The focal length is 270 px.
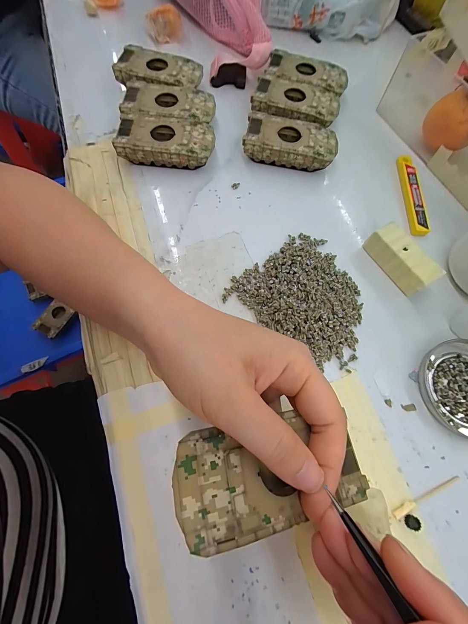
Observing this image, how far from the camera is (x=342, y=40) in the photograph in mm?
384

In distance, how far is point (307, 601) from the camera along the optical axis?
174 mm

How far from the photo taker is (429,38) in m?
0.282

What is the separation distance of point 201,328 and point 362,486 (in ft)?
0.391

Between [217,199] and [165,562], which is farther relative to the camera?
[217,199]

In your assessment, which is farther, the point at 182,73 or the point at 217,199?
the point at 182,73

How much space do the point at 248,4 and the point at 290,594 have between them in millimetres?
560

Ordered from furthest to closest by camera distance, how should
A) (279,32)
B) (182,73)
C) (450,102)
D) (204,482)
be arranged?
(279,32) > (182,73) > (450,102) > (204,482)

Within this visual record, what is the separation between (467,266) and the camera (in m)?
0.246

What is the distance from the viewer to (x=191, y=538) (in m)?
0.117

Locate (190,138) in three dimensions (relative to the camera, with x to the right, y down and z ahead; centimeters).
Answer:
(-4.4, -17.6, 27.5)

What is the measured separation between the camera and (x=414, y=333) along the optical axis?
0.242m

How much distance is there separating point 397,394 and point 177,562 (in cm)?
20.1

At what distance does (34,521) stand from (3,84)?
91.4 cm

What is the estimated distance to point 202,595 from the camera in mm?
172

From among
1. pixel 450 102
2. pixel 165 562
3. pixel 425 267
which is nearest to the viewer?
pixel 165 562

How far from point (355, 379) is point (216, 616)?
0.600 feet

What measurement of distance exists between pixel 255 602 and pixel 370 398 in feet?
0.516

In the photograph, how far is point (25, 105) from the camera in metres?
0.686

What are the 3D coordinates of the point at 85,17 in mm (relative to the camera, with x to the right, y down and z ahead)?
(-213, -423, 389)

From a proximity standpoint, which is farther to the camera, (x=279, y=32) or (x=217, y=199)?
(x=279, y=32)

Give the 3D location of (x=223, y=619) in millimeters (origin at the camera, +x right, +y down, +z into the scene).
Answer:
(-6, 191, 168)

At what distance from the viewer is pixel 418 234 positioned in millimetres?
274
